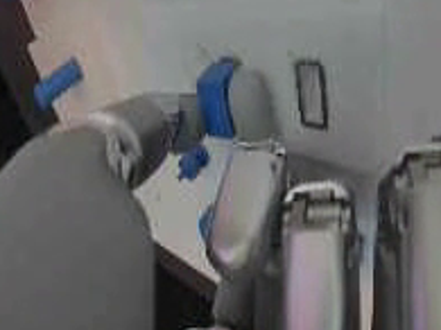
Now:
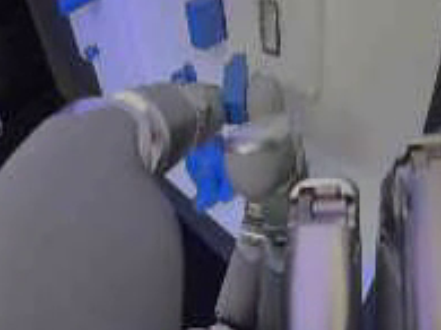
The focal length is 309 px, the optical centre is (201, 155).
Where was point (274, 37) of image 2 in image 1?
[319, 107]
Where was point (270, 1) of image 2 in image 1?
[310, 62]
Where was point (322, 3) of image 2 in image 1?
[383, 56]
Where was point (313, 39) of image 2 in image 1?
[373, 104]
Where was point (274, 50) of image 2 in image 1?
[319, 123]
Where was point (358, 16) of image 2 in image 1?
[431, 66]
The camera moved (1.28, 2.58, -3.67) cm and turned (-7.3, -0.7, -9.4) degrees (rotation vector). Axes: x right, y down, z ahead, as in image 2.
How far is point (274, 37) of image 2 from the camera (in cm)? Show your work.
Same point in image 1: (319, 107)
Lens distortion: too large to triangulate
Depth by eye ≈ 14.5 cm
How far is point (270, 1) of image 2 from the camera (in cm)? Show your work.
Same point in image 1: (310, 62)
Lens distortion: too large to triangulate
Depth by eye ≈ 13.7 cm
